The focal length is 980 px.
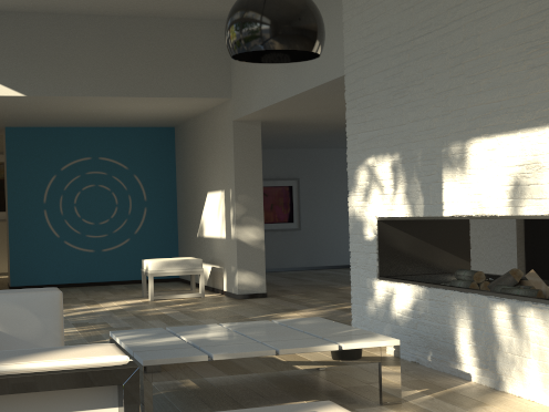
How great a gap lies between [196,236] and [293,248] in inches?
124

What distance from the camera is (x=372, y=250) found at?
6.48 m

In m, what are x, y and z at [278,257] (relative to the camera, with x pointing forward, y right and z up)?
(15.62, 0.07, -0.82)

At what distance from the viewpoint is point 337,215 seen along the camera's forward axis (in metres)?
15.9

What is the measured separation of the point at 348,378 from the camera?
5.43 metres

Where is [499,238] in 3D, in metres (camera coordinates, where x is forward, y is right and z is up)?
(9.00, 2.09, -0.30)

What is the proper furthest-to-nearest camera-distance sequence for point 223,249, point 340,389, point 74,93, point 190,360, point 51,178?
point 51,178, point 223,249, point 74,93, point 340,389, point 190,360

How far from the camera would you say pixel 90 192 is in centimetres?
1375

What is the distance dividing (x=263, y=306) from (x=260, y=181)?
1612 mm

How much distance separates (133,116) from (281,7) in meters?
10.1

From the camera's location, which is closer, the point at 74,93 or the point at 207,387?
the point at 207,387

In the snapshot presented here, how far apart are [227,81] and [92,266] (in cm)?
420

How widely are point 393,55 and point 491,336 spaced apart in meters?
2.01

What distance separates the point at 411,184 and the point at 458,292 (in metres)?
0.87

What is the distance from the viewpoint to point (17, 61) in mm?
10181

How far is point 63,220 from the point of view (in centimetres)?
1365

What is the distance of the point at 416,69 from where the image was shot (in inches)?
226

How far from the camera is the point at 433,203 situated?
5567 millimetres

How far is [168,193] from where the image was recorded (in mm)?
14053

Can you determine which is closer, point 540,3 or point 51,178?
point 540,3

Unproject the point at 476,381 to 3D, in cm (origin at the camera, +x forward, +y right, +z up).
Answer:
(511, 106, -93)

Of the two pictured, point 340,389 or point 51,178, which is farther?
point 51,178

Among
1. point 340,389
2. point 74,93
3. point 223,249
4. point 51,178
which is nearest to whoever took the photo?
point 340,389
